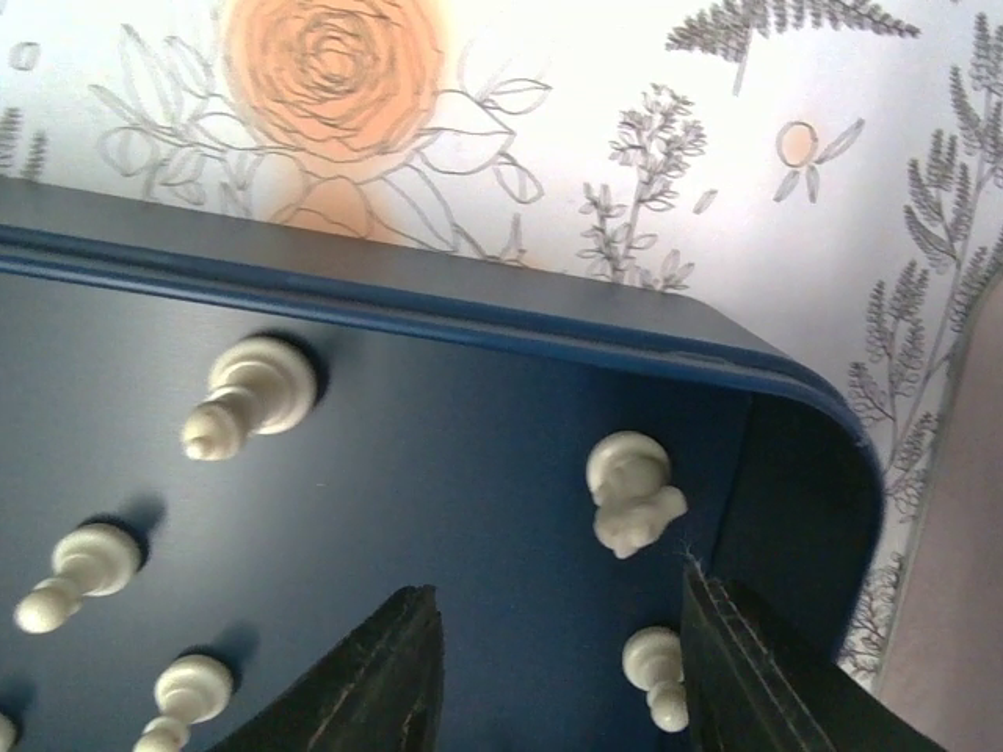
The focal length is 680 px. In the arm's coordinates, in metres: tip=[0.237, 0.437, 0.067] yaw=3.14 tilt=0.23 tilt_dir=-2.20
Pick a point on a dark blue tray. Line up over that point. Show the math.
Dark blue tray: at (27, 270)
Going straight down, the gripper lands at: (547, 474)
Gap right in the image ≈ -0.061 m
Gap up in the image ≈ 0.052 m
Image right, in the arm's axes = (cos(yaw), sin(yaw)) = (cos(3.14), sin(3.14)) = (-1.000, 0.002)
Image up, in the arm's axes = (-sin(yaw), cos(yaw)) = (-0.002, -1.000)
Move = gap right * image right + gap up * image up = -0.061 * (-1.000, 0.002) + 0.052 * (-0.002, -1.000) = (0.061, -0.052) m
Target = tip + move = (0.237, 0.437) + (0.061, -0.052) = (0.298, 0.385) m
Distance to move = sqrt(0.061^2 + (-0.052)^2) = 0.080 m
Lined up before the move (within 0.02 m)? 0.080 >= 0.02, so no
